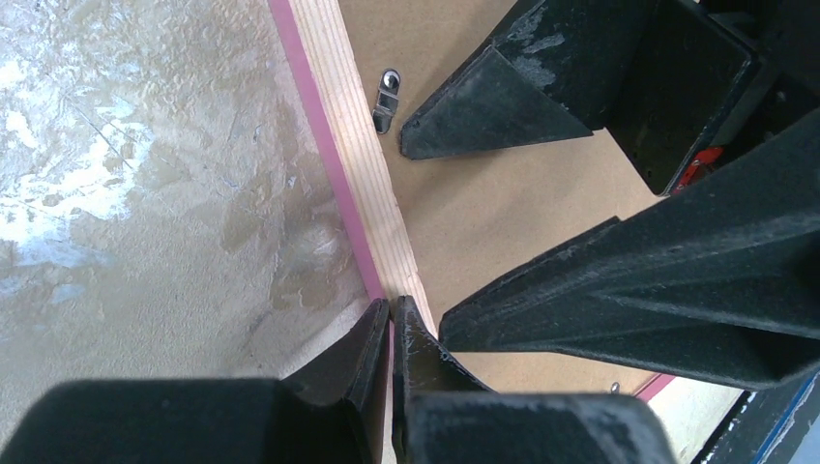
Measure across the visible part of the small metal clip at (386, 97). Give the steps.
Real span ≈ 2.3 cm
Edges: (379, 132), (393, 70)
Apparent span = √((393 - 379)² + (132 - 70)²) = 64 px
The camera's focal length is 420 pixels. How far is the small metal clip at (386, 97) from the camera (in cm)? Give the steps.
Depth = focal length × real span / apparent span = 420 × 2.3 / 64 = 15.1 cm
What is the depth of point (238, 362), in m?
0.145
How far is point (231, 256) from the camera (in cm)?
13.9
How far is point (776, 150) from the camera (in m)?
0.064
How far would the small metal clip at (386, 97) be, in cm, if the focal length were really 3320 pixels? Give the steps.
Depth = focal length × real span / apparent span = 3320 × 2.3 / 64 = 119.3 cm
